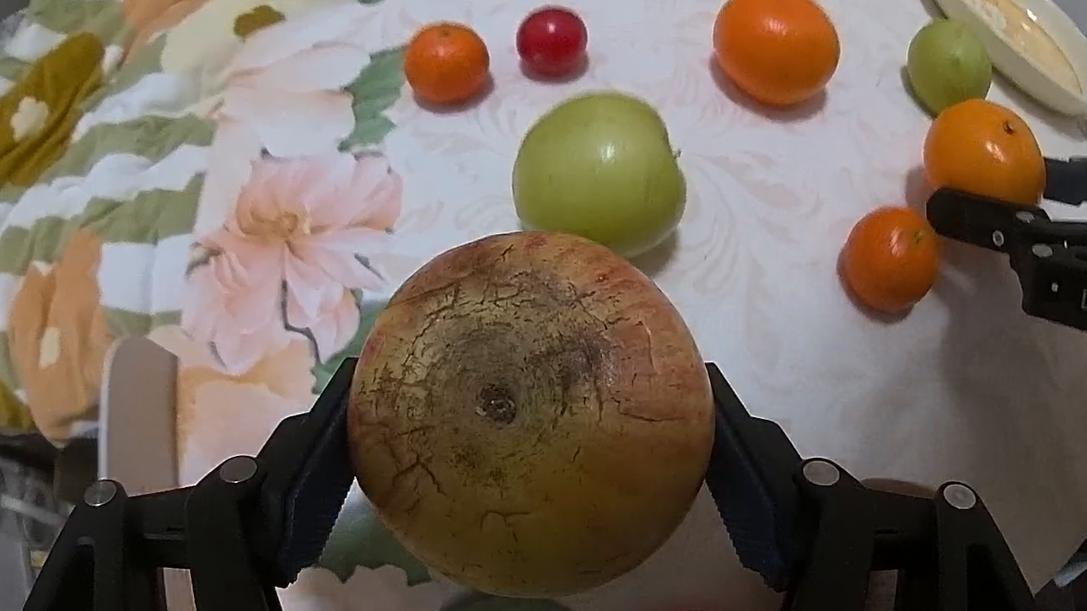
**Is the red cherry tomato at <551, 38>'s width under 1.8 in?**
yep

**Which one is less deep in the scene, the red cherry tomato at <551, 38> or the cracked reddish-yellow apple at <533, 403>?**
The cracked reddish-yellow apple, by the look of it.

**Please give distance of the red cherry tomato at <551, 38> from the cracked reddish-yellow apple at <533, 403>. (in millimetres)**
Somewhere around 170 mm.

